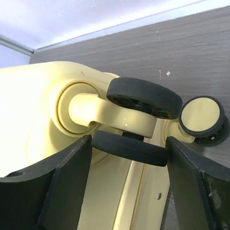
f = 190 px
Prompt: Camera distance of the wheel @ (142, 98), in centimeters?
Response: 10.4

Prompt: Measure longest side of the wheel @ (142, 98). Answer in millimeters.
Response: 46

